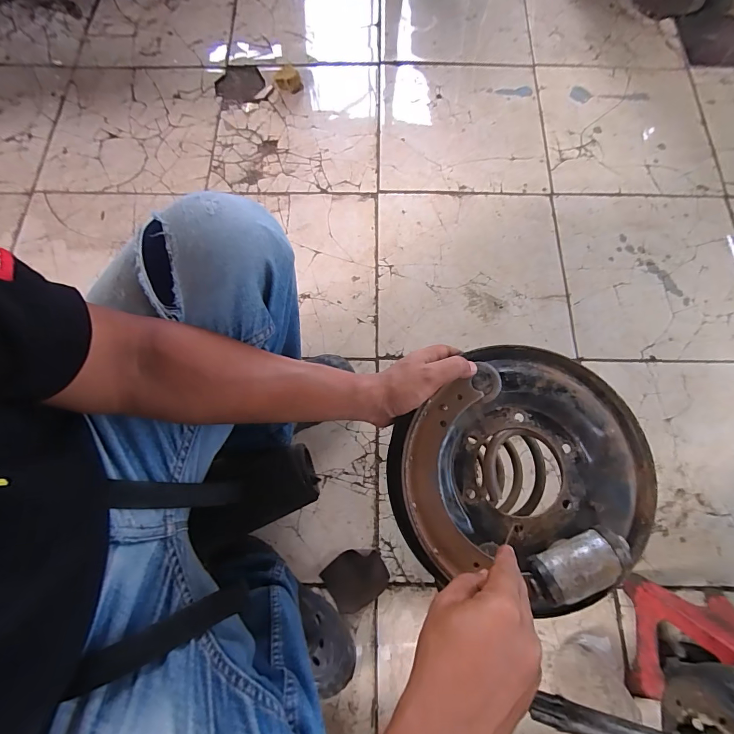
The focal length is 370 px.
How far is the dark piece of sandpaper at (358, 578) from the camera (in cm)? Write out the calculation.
Edge pixels: (329, 593), (383, 560)
Real span ≈ 11.1 cm
Span in the image = √((383 - 329)² + (593 - 560)²) = 63 px
Depth = focal length · real span / span in the image = 370 · 11.1 / 63 = 65.2 cm
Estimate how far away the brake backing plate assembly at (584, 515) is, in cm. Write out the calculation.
Edge pixels: (536, 347), (536, 617)
Real span ≈ 27.7 cm
Span in the image = 617 - 347 = 270 px
Depth = focal length · real span / span in the image = 370 · 27.7 / 270 = 38.0 cm
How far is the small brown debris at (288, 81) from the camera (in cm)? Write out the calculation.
Edge pixels: (273, 80), (301, 80)
Real span ≈ 7.4 cm
Span in the image = 301 - 273 = 28 px
Depth = focal length · real span / span in the image = 370 · 7.4 / 28 = 97.8 cm
